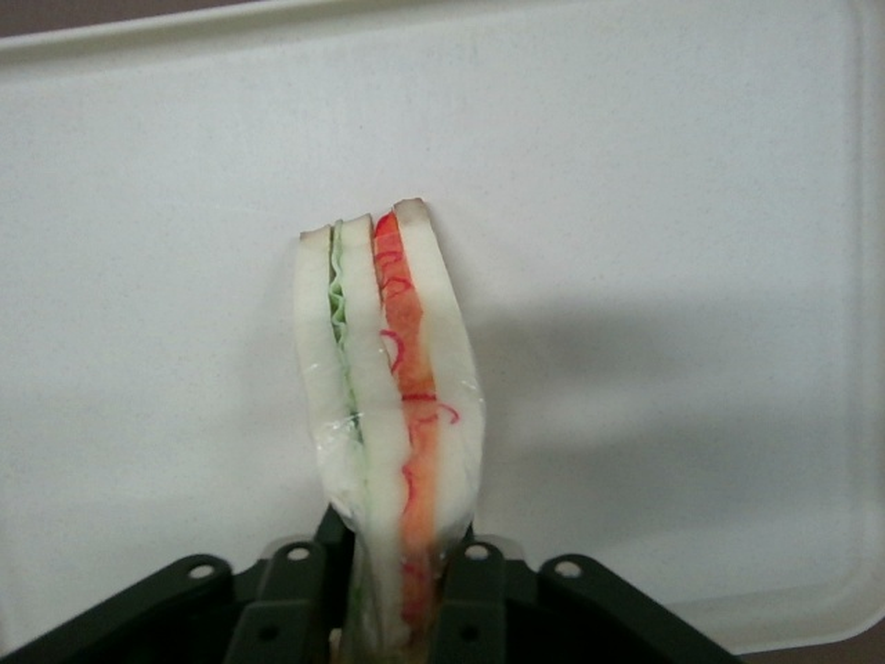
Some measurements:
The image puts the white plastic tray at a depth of 20.0 cm.
